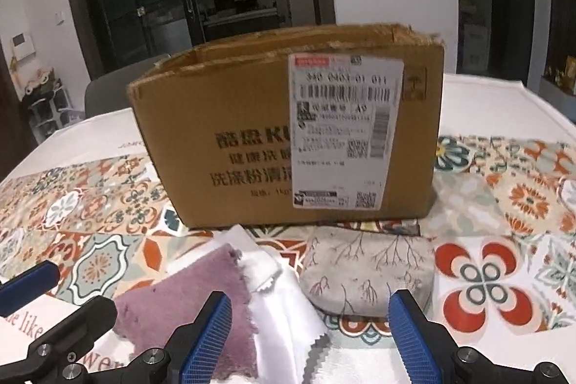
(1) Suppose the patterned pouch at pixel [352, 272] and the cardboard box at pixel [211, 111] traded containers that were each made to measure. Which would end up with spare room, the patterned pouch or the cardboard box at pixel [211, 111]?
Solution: The patterned pouch
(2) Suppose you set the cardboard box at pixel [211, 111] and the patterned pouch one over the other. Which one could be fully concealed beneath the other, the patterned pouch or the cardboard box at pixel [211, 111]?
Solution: The patterned pouch
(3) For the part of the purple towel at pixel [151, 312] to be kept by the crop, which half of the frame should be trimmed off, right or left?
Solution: Right
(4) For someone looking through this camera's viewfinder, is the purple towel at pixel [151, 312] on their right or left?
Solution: Left
